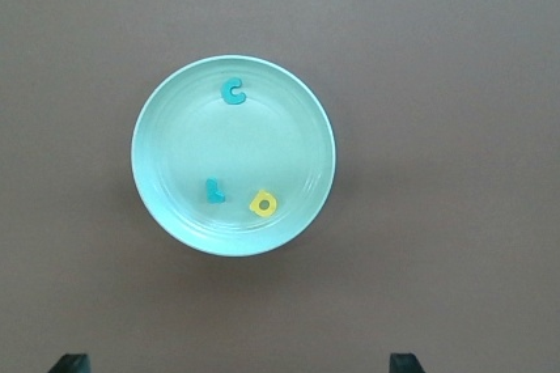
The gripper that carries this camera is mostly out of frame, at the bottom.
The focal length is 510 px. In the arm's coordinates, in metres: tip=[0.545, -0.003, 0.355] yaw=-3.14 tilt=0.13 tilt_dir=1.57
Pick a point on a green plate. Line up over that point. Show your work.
Green plate: pixel (165, 148)
Where the gripper would land: (263, 158)
Gap right in the image ≈ -0.097 m
Gap up in the image ≈ 0.013 m
Image right, in the arm's axes = (cos(yaw), sin(yaw)) = (cos(-3.14), sin(-3.14)) = (-1.000, -0.002)
Image up, in the arm's axes = (-sin(yaw), cos(yaw)) = (0.002, -1.000)
Move = gap right × image right + gap up × image up = -0.097 × (-1.000, -0.002) + 0.013 × (0.002, -1.000) = (0.097, -0.013) m
New position = tip + move = (0.545, -0.003) + (0.097, -0.013) = (0.642, -0.016) m
Length of the move = √(0.097² + (-0.013)²) = 0.098 m
Already lined up (within 0.02 m)? 0.098 ≥ 0.02, so no
